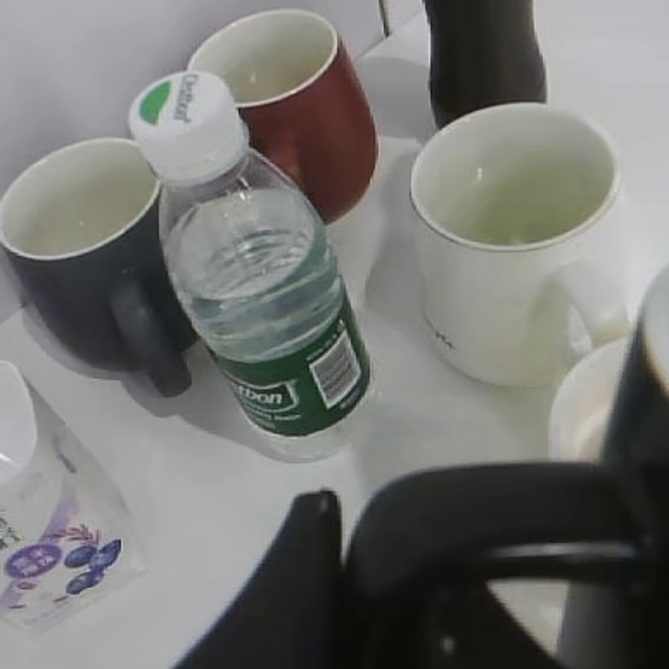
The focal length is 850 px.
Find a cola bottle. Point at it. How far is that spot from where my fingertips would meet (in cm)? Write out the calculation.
Where the fingertips would meet: pixel (362, 579), depth: about 12.0 cm
Cola bottle: pixel (477, 21), depth: about 40.1 cm
Ahead = object depth - fingertip depth = 40.1 - 12.0 = 28.1 cm
Right of the fingertips: about 6.1 cm
Down from the fingertips: about -17.9 cm
Straight-line distance = sqrt(ahead^2 + right^2 + down^2) = sqrt(28.1^2 + 6.1^2 + (-17.9)^2) = 33.9 cm
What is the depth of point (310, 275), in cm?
29.5
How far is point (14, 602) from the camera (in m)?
0.32
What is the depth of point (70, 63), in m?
0.42
